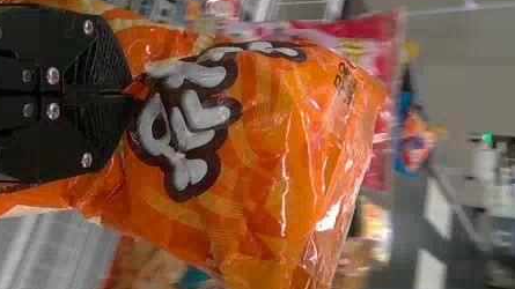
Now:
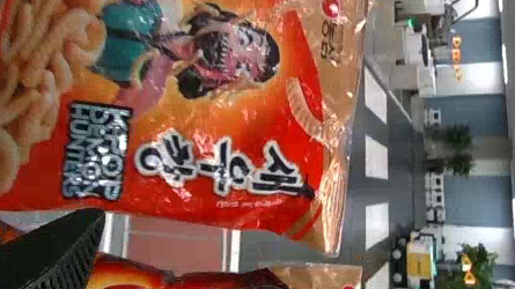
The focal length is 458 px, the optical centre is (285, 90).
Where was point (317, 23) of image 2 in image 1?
[330, 278]
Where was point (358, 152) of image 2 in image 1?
[411, 265]
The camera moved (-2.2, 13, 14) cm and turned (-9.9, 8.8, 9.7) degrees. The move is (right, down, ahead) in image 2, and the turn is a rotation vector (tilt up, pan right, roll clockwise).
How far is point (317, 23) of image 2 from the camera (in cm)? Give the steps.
Same point in image 1: (330, 278)
Lens distortion: small
With the camera's turn undone = (330, 278) rotated by (9.9, -8.8, -9.7) degrees = (282, 186)
Shift in y = 186 - 23 = 163 px
Pixels from centre = 186 - 90 = 96 px
Depth = (focal length · move down - pixels from centre · move ahead) / shift = (458 · 13 - 96 · 14) / 163 = (5954 - 1344) / 163 = 4610 / 163 = 28.3 cm
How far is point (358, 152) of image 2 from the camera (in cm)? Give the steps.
Same point in image 1: (411, 265)
Lens distortion: small
With the camera's turn undone = (411, 265) rotated by (9.9, -8.8, -9.7) degrees = (353, 159)
Shift in y = 159 - 152 = 7 px, too small to triangulate
Depth by eye ≈ 559.4 cm
